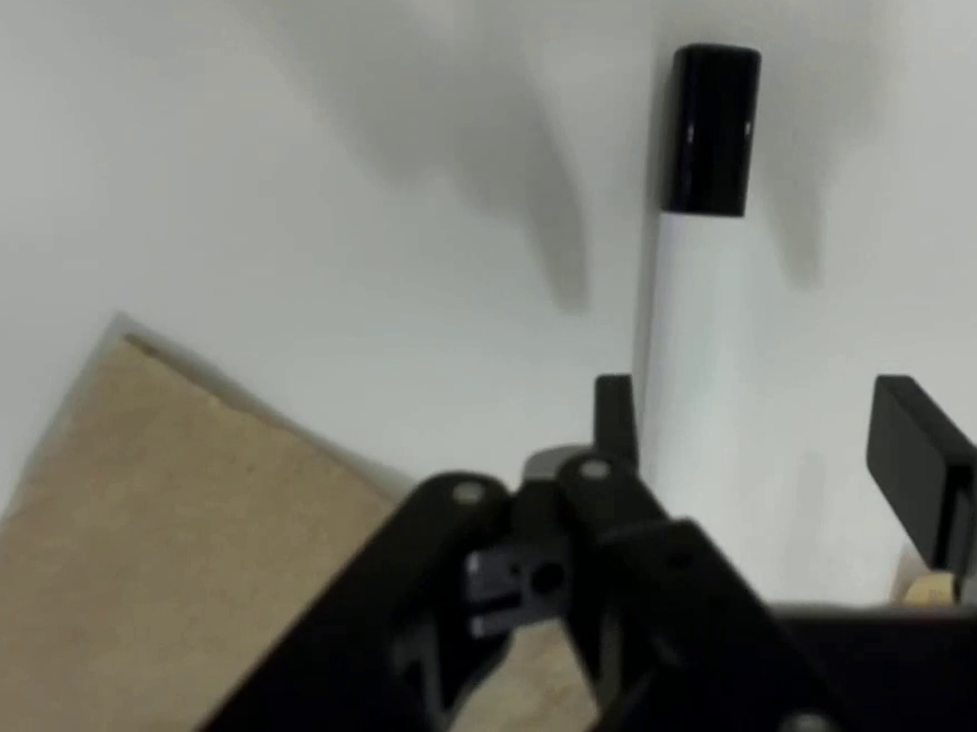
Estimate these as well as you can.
The marker has a width of 2.1 cm.
The camera depth at the marker is 19.1 cm.
Measured along its longest side, the marker is about 10.3 cm.
